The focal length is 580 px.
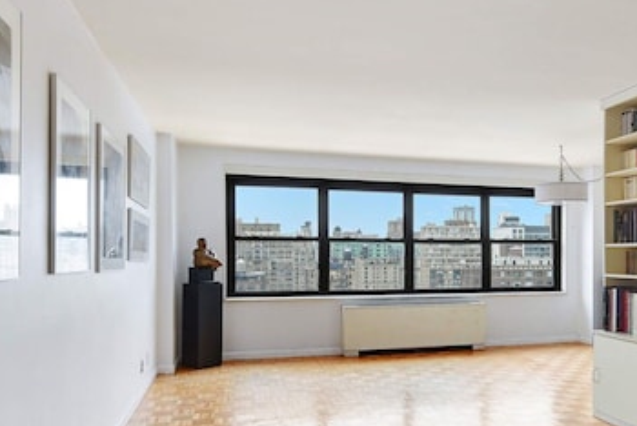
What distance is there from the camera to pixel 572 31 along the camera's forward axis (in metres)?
3.25

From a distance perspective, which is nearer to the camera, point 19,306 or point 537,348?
point 19,306

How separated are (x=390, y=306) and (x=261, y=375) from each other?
2068 mm

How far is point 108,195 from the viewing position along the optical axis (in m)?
3.99

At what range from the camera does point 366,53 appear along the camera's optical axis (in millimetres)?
3814

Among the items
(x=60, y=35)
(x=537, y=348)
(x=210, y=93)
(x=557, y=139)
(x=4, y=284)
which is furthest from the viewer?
(x=537, y=348)

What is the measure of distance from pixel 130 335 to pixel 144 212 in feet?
4.24

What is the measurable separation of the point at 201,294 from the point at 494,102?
12.8 feet

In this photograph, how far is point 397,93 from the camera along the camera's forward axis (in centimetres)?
472

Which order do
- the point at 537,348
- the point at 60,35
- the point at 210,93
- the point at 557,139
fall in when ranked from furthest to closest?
1. the point at 537,348
2. the point at 557,139
3. the point at 210,93
4. the point at 60,35

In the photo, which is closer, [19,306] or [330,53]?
[19,306]

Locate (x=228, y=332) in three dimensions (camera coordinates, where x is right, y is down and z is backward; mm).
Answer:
(-1091, 1511, -7428)

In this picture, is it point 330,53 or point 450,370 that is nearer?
point 330,53

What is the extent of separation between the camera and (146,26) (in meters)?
3.58

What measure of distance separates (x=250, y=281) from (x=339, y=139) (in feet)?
7.41

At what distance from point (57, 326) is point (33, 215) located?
605mm

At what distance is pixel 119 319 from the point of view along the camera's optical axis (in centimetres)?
442

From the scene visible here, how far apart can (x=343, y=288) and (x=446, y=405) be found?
315 cm

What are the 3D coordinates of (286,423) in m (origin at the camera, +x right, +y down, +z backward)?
(-0.23, 1.63, -4.45)

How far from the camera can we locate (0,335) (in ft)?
7.24

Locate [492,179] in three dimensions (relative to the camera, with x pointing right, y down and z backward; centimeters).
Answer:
(257, -50, -826)

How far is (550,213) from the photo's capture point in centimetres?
859

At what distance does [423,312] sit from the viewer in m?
7.63
